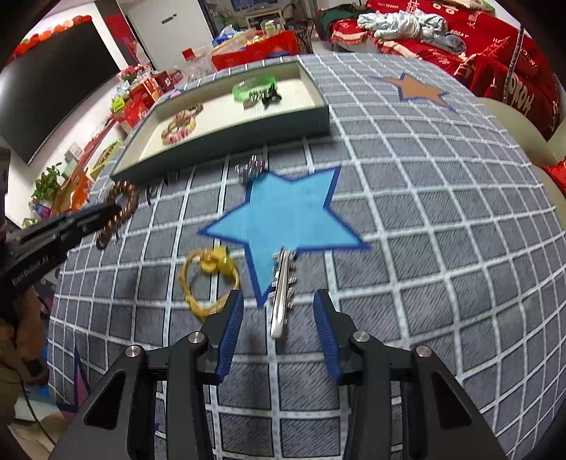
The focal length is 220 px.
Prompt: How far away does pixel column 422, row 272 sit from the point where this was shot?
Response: Approx. 12.8 cm.

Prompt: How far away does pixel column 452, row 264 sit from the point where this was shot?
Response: Approx. 12.4 cm.

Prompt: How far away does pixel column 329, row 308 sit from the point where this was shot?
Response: Approx. 10.1 cm.

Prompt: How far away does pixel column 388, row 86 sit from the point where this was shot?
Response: Approx. 25.2 cm.

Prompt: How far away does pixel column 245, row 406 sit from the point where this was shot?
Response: Approx. 11.2 cm.

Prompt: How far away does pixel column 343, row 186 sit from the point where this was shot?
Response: Approx. 17.5 cm.

